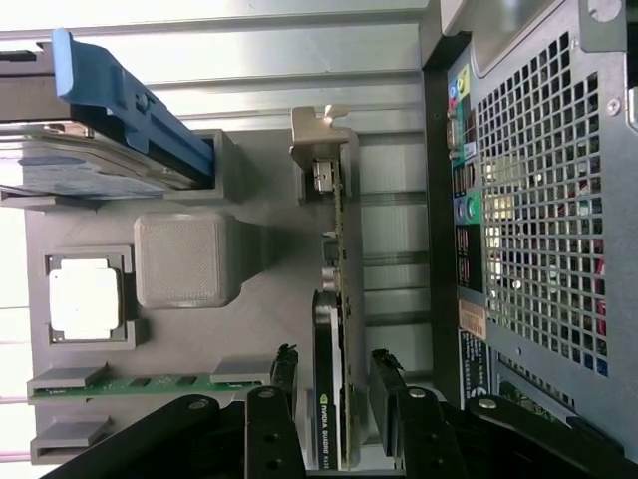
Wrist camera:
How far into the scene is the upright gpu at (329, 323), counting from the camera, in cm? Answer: 17.8 cm.
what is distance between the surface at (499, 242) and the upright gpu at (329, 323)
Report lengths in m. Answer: 0.089 m.
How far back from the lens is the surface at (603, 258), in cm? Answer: 11.6 cm.
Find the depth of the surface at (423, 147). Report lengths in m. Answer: 0.257 m.
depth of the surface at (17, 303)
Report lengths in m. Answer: 0.262 m.
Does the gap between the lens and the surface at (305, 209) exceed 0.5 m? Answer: No.
